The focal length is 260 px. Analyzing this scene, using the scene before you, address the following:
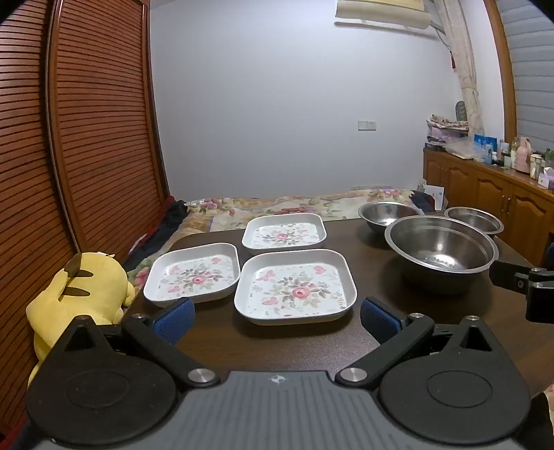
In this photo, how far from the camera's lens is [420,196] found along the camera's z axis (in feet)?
4.456

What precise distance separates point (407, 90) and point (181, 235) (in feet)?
7.310

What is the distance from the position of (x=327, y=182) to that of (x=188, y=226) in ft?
4.689

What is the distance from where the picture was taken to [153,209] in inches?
49.38

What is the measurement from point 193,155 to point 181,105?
0.508 metres

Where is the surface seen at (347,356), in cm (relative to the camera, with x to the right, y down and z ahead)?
(7.0, 12.1, 24.2)

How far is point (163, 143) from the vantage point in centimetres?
213.3

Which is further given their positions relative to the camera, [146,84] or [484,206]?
[484,206]

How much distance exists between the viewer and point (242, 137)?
211.2 centimetres

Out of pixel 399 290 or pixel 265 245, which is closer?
pixel 399 290

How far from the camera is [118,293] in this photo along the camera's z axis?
0.644m

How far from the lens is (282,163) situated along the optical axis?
2.206 m

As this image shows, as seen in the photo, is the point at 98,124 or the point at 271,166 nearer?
the point at 98,124

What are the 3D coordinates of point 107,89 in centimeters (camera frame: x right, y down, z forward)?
(-73.1, -63.9, 76.3)

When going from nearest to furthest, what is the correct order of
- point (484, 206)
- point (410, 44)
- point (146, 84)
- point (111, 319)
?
point (111, 319) < point (146, 84) < point (484, 206) < point (410, 44)

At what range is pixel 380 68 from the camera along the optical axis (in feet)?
5.867

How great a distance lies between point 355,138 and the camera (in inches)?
82.02

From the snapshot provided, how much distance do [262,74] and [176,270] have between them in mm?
2070

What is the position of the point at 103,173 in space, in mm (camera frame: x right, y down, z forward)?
(-703, -266, 819)

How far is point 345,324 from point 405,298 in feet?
0.303

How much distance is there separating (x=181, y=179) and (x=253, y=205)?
1.142 metres

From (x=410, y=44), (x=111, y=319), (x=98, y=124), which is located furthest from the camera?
(x=410, y=44)

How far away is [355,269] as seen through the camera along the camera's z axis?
379mm
